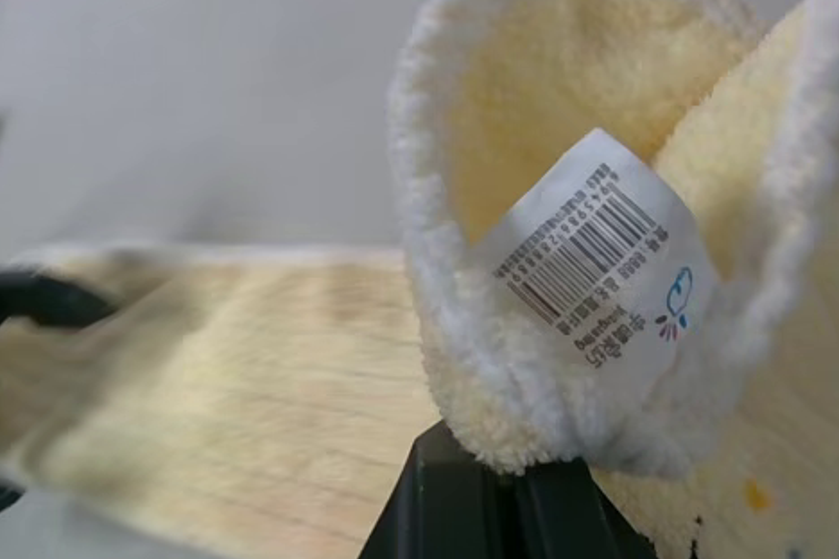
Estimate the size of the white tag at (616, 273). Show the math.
Real size ≈ 2.7 cm
Edges: (531, 190), (684, 339)
Size in pixels = √((684 − 531)² + (339 − 190)²) = 214 px
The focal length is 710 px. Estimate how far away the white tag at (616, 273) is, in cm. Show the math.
Depth = focal length × real size / size in pixels = 710 × 2.7 / 214 = 9.0 cm
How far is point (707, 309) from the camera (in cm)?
8.5
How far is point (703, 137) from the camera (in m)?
0.112
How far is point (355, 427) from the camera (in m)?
0.210
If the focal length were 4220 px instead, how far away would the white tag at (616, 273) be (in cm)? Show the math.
Depth = focal length × real size / size in pixels = 4220 × 2.7 / 214 = 53.2 cm
